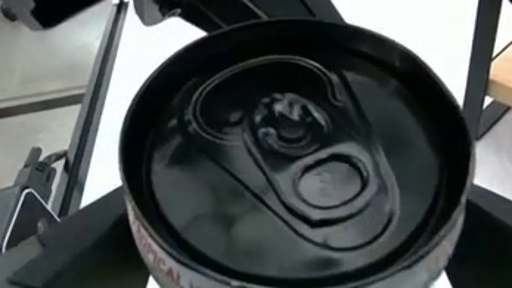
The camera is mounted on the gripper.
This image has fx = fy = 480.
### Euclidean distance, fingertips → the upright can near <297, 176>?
around 3.5 cm

